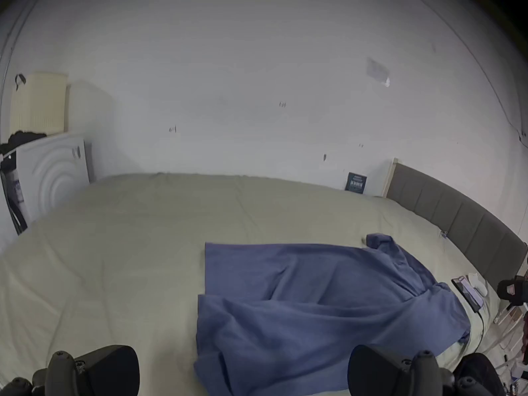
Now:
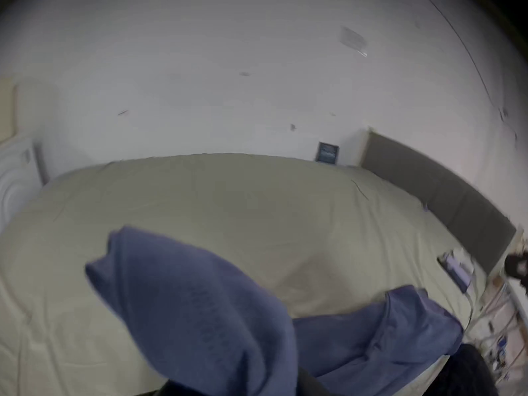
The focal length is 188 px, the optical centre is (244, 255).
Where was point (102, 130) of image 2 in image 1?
[155, 140]
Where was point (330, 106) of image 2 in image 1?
[360, 139]
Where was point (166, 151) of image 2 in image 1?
[211, 169]
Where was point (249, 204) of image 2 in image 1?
[295, 219]
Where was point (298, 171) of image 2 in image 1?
[331, 197]
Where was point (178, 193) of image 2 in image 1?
[233, 204]
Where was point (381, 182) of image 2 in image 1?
[402, 210]
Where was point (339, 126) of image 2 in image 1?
[367, 158]
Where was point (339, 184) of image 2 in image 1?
[366, 210]
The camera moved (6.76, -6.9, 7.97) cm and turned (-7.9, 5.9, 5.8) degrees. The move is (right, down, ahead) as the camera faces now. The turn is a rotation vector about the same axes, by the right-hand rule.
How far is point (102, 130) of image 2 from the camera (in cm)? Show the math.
Match in image 1: (155, 140)
Lens distortion: too large to triangulate
Estimated depth ≈ 68.4 cm
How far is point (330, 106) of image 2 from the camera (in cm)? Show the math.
Match in image 1: (360, 139)
Lens distortion: too large to triangulate
Estimated depth ≈ 88.2 cm
